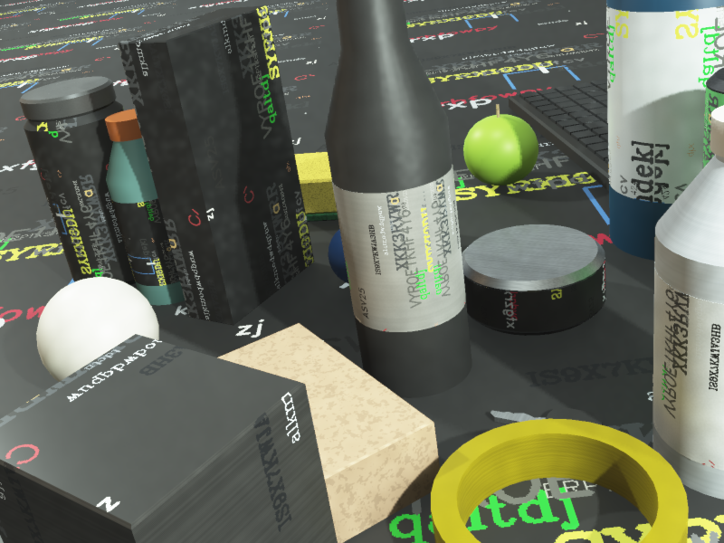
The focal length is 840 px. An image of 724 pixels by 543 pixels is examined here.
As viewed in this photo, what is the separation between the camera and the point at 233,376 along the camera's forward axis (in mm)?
236

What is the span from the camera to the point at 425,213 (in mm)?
396

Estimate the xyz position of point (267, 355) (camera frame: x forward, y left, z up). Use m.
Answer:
(0.427, 0.048, -0.043)

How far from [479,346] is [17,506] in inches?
11.77

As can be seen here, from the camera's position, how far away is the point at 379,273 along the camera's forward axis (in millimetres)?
409

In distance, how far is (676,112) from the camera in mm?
490

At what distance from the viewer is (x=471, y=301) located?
1.608 feet

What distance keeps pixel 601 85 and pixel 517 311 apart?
0.47 metres

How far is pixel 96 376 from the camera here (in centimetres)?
24.7

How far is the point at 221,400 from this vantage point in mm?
226

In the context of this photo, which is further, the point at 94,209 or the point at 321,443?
the point at 94,209

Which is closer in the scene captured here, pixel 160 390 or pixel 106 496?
pixel 106 496

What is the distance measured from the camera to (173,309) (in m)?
0.57

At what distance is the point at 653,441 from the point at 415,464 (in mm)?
108

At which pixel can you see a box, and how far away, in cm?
[221,157], 50.9 cm

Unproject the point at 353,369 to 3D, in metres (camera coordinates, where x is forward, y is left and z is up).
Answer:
(0.403, 0.004, -0.047)

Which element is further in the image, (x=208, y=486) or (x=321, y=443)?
(x=321, y=443)

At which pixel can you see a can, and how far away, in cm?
[534, 279], 46.3 cm

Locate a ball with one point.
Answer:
(90, 323)

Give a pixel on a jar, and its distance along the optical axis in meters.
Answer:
(78, 172), 0.570 meters

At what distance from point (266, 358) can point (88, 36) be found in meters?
1.62
